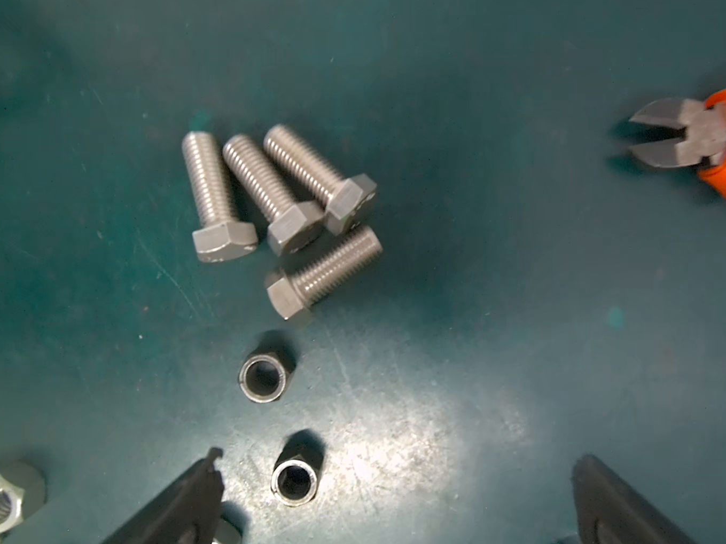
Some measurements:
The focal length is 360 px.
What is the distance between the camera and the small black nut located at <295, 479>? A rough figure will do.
about 18 cm
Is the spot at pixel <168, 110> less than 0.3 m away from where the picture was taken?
yes
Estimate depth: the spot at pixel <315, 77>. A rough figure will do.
about 17 cm
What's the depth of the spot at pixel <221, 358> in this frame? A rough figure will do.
about 18 cm
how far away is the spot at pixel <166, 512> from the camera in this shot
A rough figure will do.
about 7 cm
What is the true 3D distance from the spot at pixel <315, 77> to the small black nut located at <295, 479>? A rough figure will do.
about 18 cm
